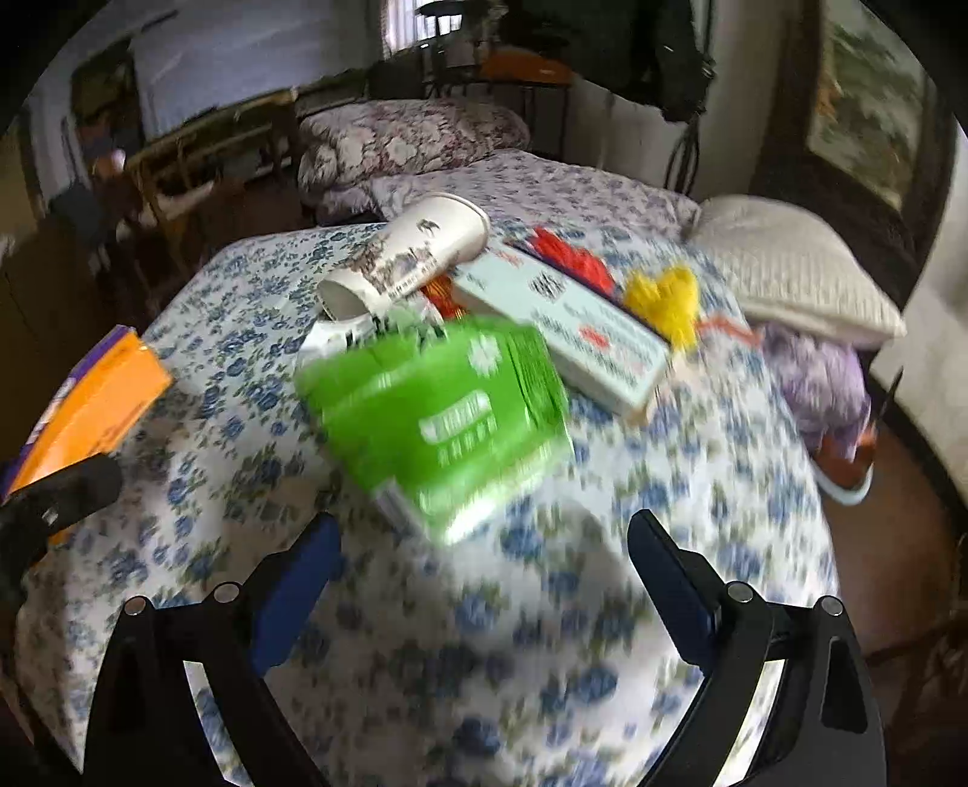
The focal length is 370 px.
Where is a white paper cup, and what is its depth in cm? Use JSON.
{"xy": [411, 253], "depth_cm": 17.1}
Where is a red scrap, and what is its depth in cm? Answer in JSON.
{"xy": [574, 260], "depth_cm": 18.0}
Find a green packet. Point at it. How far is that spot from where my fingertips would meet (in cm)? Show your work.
Where the fingertips would meet: pixel (489, 515), depth: about 12.9 cm
Green packet: pixel (447, 412), depth: about 10.7 cm
Forward = object depth - fingertip depth = 10.7 - 12.9 = -2.2 cm
Right of the fingertips: about -1.2 cm
Down from the fingertips: about -3.7 cm
Distance = sqrt(forward^2 + right^2 + down^2) = sqrt((-2.2)^2 + (-1.2)^2 + (-3.7)^2) = 4.5 cm
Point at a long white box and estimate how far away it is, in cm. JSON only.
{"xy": [562, 321], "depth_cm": 16.0}
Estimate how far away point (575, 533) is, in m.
0.13
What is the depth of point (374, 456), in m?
0.10
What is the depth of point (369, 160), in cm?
89.1
